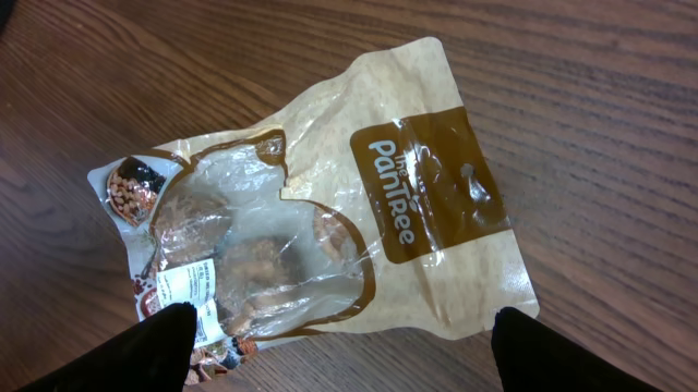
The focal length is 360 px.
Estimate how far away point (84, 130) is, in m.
0.28
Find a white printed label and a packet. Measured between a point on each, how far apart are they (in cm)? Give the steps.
White printed label: pixel (188, 281), depth ~ 20.4 cm
Packet: pixel (313, 222), depth ~ 19.3 cm
Difference across the image ~ 8.2 cm
Depth difference = 20.4 - 19.3 = 1.1 cm
Distance = sqrt(difference across the image**2 + depth difference**2) = sqrt(8.2**2 + 1.1**2) = 8.3 cm
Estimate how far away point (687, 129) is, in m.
0.16
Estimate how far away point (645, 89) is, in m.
0.16
